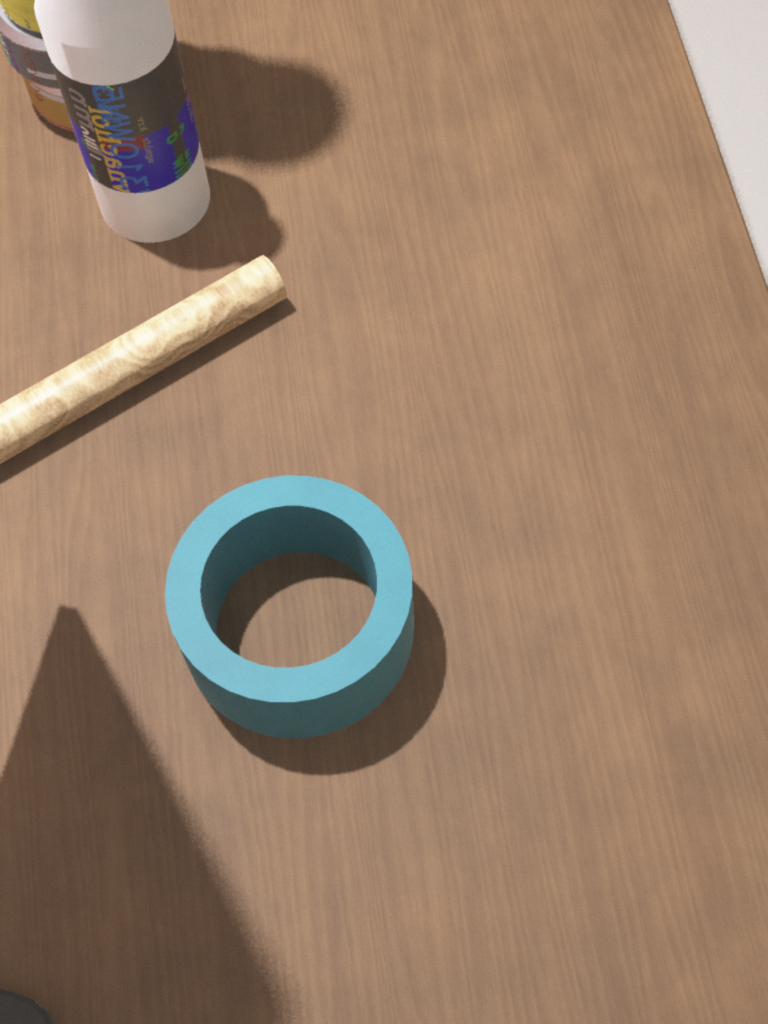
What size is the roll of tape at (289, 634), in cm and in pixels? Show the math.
True span ≈ 11.5 cm
Endpoints: (289, 476), (289, 737)
Apparent span = 737 - 476 = 261 px
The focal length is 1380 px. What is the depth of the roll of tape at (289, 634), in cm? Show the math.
Distance from the camera = focal length × true span / apparent span = 1380 × 11.5 / 261 = 60.8 cm
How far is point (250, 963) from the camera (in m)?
0.567
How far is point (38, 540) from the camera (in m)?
0.658
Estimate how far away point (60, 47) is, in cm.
62.1
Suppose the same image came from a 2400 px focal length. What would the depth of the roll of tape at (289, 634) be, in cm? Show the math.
Distance from the camera = focal length × true span / apparent span = 2400 × 11.5 / 261 = 105.7 cm
